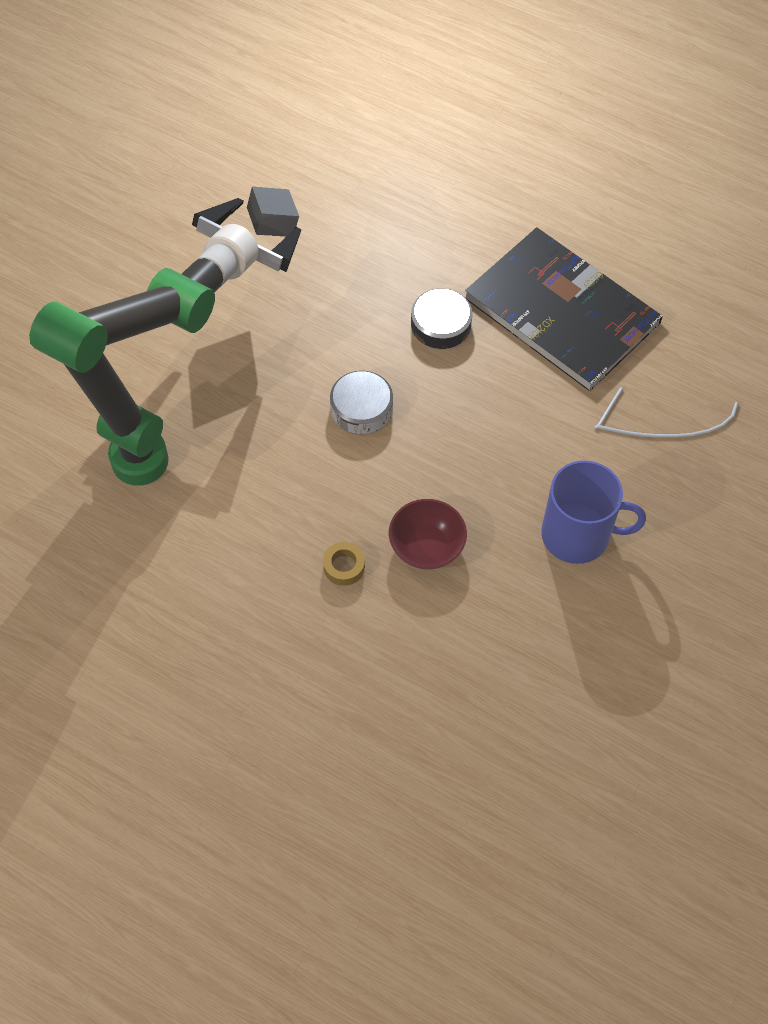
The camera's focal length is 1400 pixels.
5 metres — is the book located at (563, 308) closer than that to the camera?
yes
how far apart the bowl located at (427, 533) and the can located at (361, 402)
My estimate is 0.20 metres.
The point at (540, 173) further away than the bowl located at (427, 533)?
yes
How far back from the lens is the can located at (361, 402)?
Close to 1.87 metres.
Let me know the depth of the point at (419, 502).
Roughly 1.80 metres.
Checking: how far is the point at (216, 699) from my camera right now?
Around 1.71 metres.
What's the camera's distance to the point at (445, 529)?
Approximately 1.81 metres.
